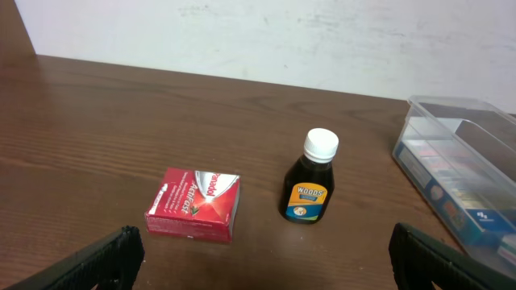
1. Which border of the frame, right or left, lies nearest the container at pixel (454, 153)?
right
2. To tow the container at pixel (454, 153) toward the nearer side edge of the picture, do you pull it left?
no
